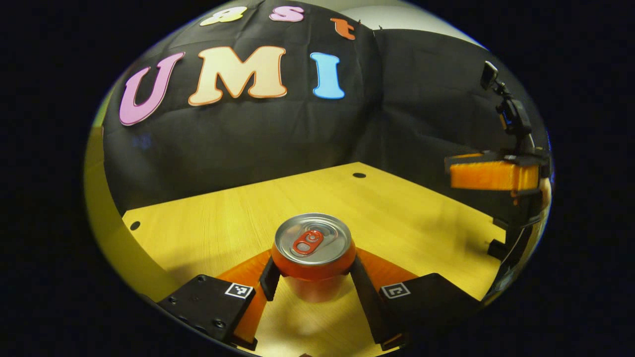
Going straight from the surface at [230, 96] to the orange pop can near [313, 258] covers 53.9 cm.
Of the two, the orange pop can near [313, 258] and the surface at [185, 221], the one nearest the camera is the orange pop can near [313, 258].
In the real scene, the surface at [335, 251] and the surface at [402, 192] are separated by 46.3 cm, point to point.
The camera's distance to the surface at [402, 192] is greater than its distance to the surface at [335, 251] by 37.3 cm.
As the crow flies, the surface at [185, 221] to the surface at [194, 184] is 17.7 cm.
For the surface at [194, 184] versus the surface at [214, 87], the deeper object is the surface at [194, 184].
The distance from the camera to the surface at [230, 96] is 38.1 cm.
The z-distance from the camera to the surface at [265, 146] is 51.0 cm.
